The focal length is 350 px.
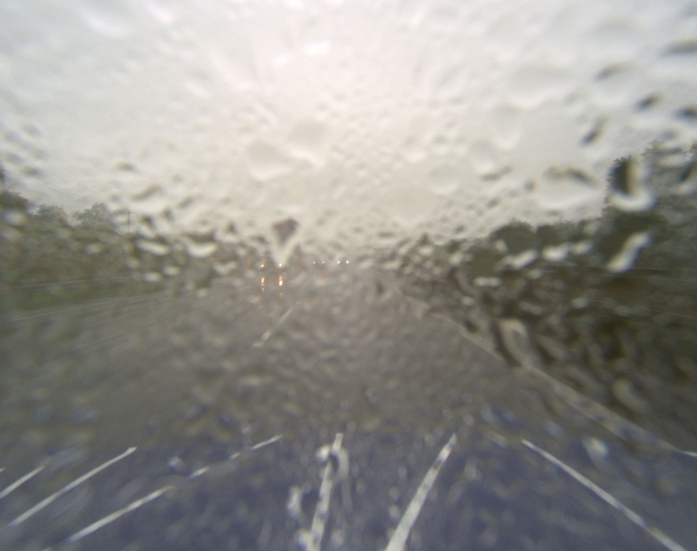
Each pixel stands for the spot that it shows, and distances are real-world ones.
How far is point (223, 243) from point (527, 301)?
53.6m

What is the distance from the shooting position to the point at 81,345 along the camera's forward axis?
22.1 feet

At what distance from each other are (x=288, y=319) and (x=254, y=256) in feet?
198

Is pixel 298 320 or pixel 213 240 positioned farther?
pixel 213 240

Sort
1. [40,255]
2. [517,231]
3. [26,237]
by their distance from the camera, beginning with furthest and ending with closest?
[517,231], [26,237], [40,255]

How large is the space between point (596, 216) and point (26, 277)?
50.7 m

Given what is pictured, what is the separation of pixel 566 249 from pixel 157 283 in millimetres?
47157

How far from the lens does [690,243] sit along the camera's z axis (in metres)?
30.3

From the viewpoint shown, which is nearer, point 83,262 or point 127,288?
point 127,288

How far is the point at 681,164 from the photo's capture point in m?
31.2

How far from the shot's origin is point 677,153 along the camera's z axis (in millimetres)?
31083

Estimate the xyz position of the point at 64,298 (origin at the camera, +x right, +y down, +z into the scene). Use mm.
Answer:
(-12322, 989, 14698)

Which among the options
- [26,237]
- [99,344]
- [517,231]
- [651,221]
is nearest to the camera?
[99,344]

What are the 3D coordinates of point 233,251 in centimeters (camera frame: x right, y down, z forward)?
(-1851, -390, 5467)

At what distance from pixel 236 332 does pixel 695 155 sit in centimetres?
4185

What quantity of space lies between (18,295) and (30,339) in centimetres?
790

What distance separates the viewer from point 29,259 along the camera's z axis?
62.0 feet

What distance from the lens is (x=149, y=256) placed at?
30.0 m

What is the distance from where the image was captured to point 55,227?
2206cm

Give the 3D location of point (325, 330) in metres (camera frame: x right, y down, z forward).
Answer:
(-0.51, 1.13, 7.28)

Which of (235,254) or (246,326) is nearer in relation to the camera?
(246,326)

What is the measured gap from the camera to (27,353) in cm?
627

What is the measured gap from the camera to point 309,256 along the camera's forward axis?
9.71 ft
